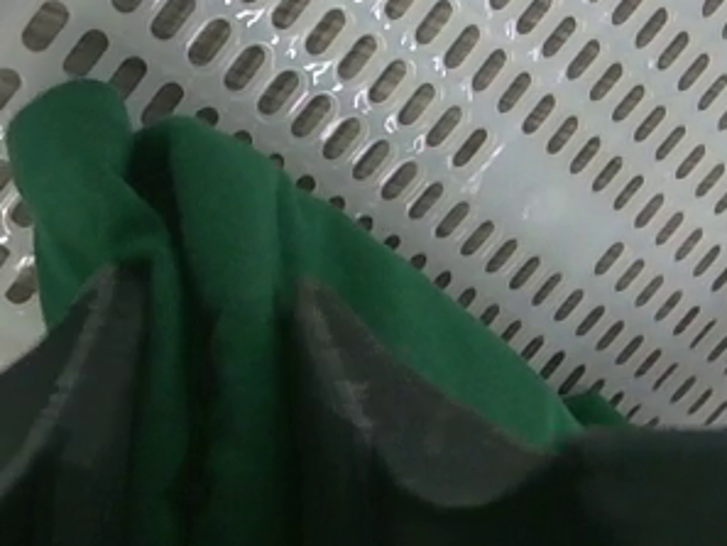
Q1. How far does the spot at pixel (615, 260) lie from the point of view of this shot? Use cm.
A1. 26.8 centimetres or so.

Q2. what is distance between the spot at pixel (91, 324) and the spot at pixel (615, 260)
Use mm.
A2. Straight line: 181 millimetres.

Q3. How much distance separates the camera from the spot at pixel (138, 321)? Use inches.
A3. Around 4.9 inches.

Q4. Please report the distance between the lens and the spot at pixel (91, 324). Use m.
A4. Close to 0.117 metres.

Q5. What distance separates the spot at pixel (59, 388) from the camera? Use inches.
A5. The depth is 3.7 inches.

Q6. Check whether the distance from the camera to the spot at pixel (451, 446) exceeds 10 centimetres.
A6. no

